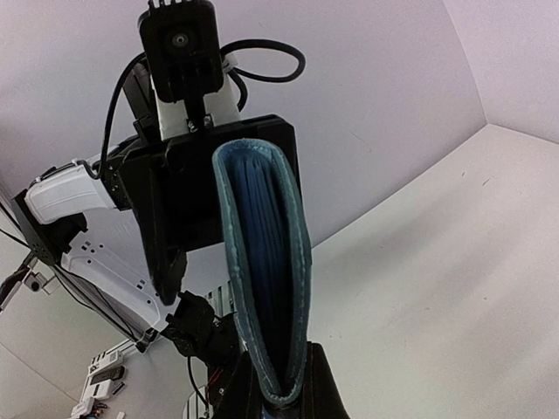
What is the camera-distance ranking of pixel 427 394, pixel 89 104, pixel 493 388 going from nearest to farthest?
1. pixel 493 388
2. pixel 427 394
3. pixel 89 104

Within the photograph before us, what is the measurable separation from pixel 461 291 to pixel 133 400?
683 mm

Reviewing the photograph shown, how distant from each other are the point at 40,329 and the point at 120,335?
2.380ft

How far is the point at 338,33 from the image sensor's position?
500 millimetres

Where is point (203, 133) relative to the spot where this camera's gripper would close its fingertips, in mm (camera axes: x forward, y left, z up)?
(72, 39, 96)

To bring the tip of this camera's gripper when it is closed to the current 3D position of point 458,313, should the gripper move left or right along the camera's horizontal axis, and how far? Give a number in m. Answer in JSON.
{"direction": "right", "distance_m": 0.253}

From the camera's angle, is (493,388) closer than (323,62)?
Yes

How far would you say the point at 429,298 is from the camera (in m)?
0.387

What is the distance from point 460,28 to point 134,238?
86.8 centimetres

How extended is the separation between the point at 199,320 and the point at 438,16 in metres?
0.787

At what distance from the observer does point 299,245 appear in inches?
2.99

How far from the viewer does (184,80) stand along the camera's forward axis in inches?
5.41

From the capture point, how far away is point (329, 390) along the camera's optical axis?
0.067 metres

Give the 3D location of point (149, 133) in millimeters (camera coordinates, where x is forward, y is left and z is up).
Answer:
(238, 106, 65)

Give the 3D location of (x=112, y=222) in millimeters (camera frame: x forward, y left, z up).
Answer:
(567, 337, -25)

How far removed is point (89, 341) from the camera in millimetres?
1086

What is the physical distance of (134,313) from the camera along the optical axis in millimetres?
665

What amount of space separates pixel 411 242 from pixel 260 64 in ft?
1.382

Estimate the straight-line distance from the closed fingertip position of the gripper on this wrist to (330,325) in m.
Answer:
0.403

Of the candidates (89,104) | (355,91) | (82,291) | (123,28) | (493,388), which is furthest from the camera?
(82,291)

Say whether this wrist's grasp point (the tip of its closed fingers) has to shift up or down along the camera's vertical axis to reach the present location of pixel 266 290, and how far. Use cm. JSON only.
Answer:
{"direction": "up", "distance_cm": 3.2}

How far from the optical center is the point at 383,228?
568mm

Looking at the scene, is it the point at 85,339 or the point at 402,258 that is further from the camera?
the point at 85,339

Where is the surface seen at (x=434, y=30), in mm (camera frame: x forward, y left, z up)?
(518, -358, 400)

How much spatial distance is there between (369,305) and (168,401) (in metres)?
0.429

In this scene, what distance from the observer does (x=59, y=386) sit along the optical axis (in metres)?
1.187

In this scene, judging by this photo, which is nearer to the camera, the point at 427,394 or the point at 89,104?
the point at 427,394
